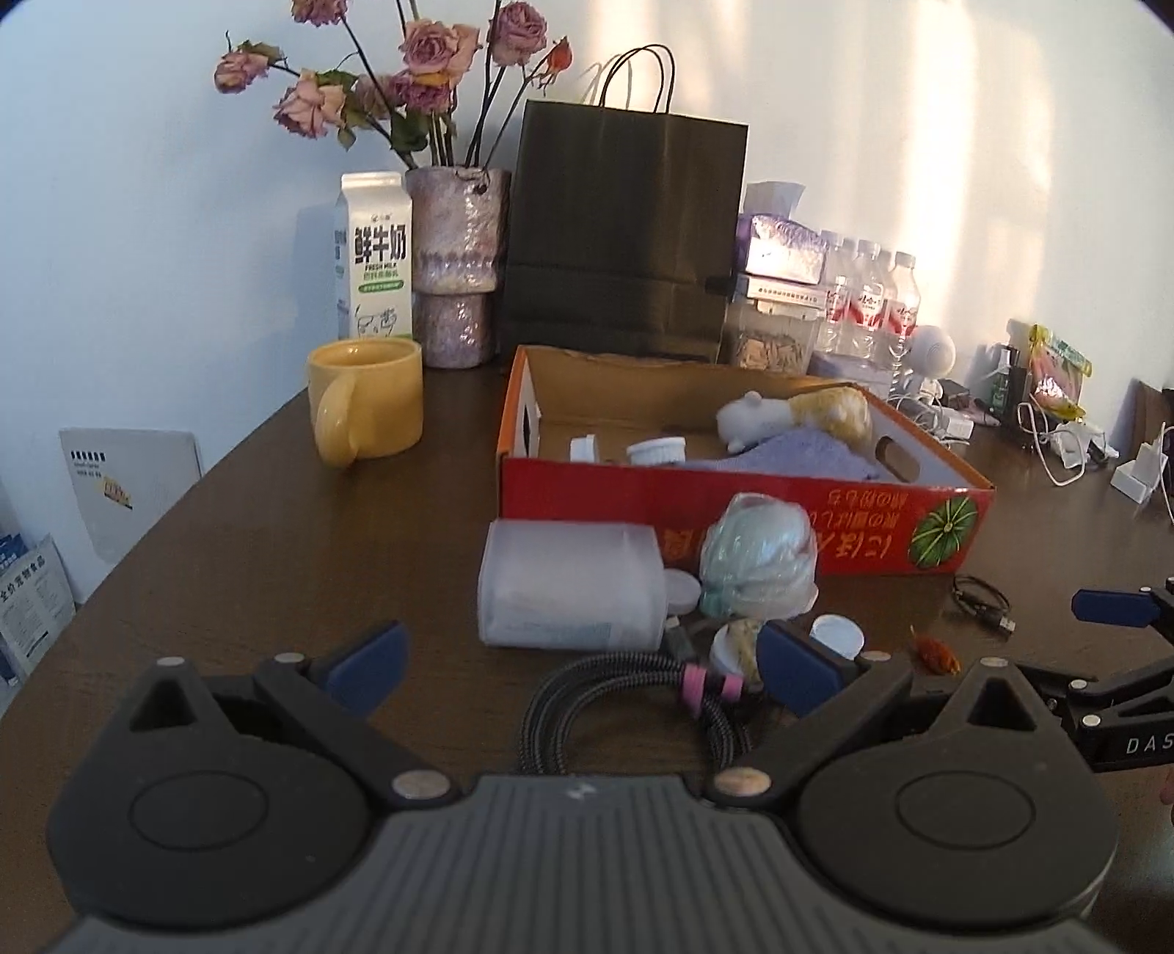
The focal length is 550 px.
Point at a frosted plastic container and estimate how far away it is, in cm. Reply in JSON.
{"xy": [556, 584], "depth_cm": 23.4}
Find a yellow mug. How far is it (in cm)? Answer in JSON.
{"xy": [365, 382], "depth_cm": 37.5}
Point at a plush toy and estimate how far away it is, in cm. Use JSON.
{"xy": [752, 419], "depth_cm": 44.3}
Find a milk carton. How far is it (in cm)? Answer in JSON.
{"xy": [373, 213], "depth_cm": 48.5}
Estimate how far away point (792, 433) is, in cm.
41.4
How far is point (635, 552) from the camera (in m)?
0.252
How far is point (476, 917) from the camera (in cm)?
3.8
